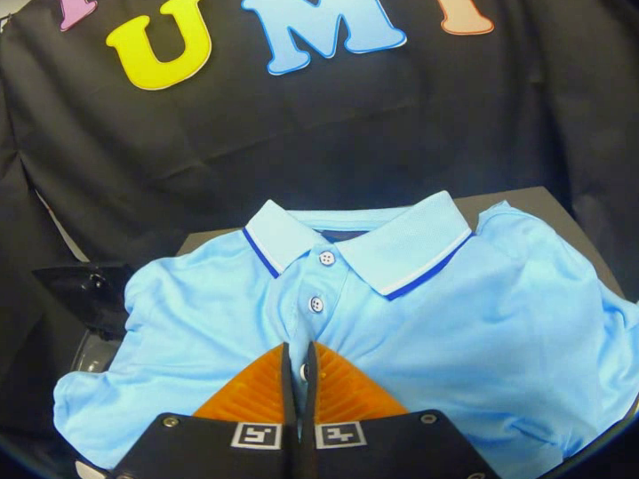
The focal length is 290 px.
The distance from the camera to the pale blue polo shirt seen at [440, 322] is 14.7 cm.
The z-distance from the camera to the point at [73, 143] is 61.1 cm.
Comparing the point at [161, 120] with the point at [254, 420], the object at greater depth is the point at [161, 120].
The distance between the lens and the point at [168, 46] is 53.7 cm.
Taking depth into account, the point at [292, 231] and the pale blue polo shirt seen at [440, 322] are 12.9 cm apart.
